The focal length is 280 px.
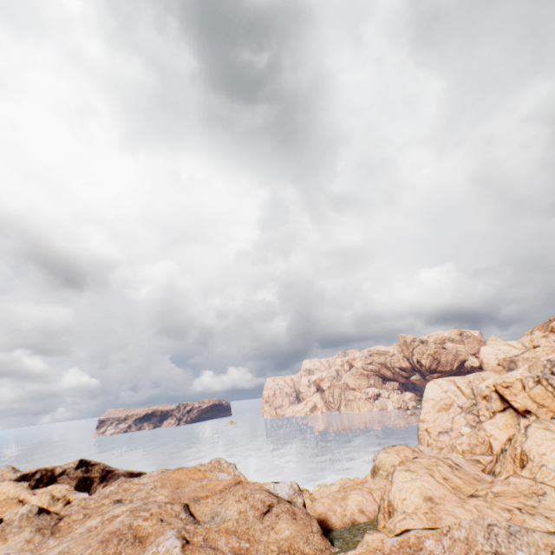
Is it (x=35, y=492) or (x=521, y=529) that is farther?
(x=35, y=492)

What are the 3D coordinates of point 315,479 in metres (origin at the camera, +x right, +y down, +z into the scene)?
(9.31, 49.98, 68.50)

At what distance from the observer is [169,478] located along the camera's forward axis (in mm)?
40938

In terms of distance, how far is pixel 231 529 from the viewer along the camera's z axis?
2766 cm

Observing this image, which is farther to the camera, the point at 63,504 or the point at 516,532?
the point at 63,504

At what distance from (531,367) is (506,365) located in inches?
528

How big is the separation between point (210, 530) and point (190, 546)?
10.1ft

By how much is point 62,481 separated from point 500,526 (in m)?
88.5

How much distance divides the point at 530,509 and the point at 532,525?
1.87 meters

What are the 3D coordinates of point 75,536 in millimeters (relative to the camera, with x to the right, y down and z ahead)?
(-21252, 27168, 29125)

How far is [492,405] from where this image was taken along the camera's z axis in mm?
68562

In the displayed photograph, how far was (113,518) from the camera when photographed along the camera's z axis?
1227 inches

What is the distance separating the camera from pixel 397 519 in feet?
70.9

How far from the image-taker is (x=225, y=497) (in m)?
31.5

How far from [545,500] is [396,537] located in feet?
45.3

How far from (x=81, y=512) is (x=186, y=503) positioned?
61.5 ft

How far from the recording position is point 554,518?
759 inches

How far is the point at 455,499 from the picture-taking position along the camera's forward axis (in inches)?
1012

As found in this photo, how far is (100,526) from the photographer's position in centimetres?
2980

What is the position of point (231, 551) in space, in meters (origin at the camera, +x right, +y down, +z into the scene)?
(-3.76, 22.58, 22.91)

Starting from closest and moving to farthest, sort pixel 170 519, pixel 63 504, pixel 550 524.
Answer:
pixel 550 524 < pixel 170 519 < pixel 63 504

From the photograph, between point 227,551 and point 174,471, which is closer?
point 227,551

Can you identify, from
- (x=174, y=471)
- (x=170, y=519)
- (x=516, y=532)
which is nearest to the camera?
(x=516, y=532)
